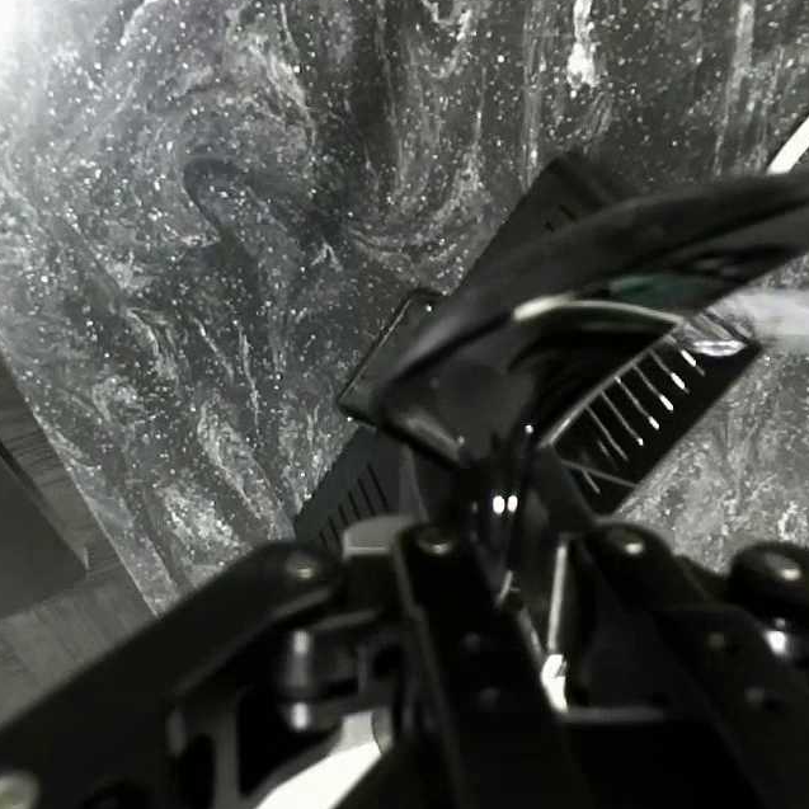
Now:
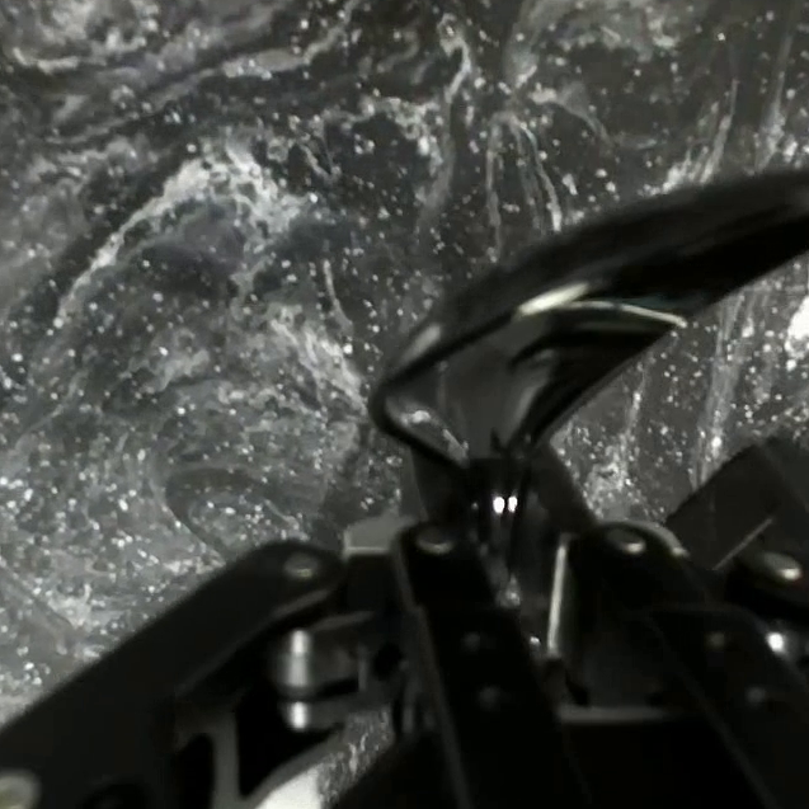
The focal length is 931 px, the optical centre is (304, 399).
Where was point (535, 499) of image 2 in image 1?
on the gripper
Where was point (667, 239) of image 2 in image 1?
moved
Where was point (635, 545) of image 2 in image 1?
on the gripper
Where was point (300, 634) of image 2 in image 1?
on the gripper
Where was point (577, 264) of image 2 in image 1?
moved
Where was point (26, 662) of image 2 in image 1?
[87, 320]
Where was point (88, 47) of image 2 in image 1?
out of view
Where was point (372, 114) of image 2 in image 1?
out of view
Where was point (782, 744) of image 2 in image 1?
on the gripper
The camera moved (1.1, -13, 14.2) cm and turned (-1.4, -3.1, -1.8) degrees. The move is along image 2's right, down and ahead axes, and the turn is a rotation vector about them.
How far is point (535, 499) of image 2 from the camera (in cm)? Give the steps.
In image 1: it moves with the camera, so can't triangulate
Depth by eye: about 14.5 cm
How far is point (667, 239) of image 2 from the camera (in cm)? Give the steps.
In image 1: it moved, so can't triangulate
Depth by eye: about 12.0 cm
